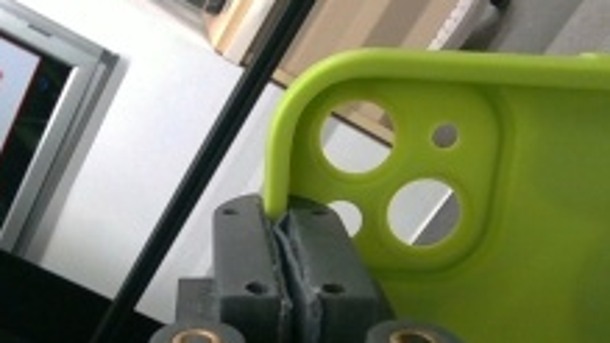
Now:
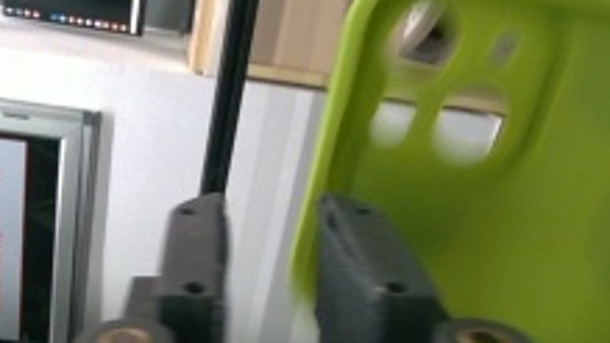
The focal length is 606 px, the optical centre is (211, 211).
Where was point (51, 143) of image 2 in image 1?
[62, 67]
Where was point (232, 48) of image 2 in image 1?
[268, 49]
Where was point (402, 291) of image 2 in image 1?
on the gripper
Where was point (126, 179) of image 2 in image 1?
[119, 125]
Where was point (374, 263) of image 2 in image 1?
on the gripper
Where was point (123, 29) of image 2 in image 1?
out of view
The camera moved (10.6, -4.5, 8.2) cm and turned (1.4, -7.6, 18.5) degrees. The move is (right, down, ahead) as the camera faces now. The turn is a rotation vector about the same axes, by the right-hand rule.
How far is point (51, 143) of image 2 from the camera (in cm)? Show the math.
Same point in image 1: (62, 67)
Lens distortion: small
Corrected for the turn = (62, 67) rotated by (-1.4, 7.6, -18.5) degrees = (110, 126)
Parallax in x = 110 - 51 = 59 px
Pixels from centre = 110 - 211 = -101 px
Depth = (focal length × move right - pixels from centre × move ahead) / parallax = (606 × 10.6 - (-101) × 8.2) / 59 = (6423.6 - (-828.2)) / 59 = 7251.8 / 59 = 122.9 cm
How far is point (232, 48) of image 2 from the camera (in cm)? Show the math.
Same point in image 1: (268, 49)
Lens distortion: small
Corrected for the turn = (268, 49) rotated by (-1.4, 7.6, -18.5) degrees = (295, 39)
Parallax in x = 295 - 232 = 63 px
Pixels from centre = 295 - 211 = 84 px
Depth = (focal length × move right - pixels from centre × move ahead) / parallax = (606 × 10.6 - 84 × 8.2) / 63 = (6423.6 - 688.8) / 63 = 5734.8 / 63 = 91.0 cm
